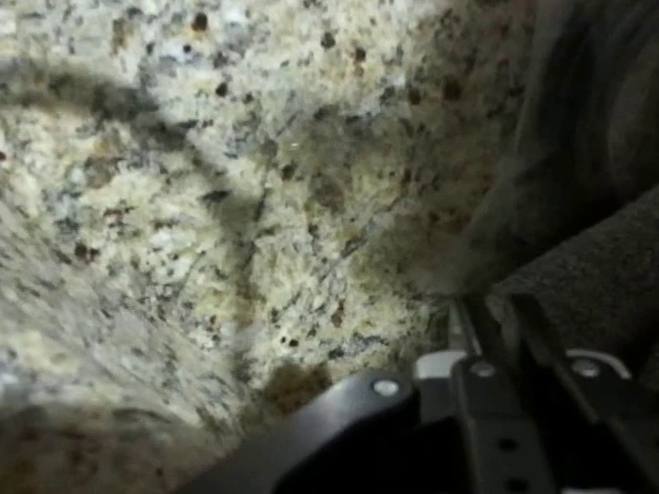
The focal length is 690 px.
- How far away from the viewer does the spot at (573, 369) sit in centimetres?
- 12.7 cm.
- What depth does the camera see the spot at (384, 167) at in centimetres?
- 25.5 cm.
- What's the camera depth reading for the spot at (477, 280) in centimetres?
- 28.0 cm.
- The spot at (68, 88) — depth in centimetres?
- 22.0 cm.
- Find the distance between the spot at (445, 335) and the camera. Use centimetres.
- 28.5 cm.
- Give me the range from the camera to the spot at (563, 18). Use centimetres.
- 24.8 cm.
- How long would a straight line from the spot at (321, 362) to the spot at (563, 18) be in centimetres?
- 15.8 cm.
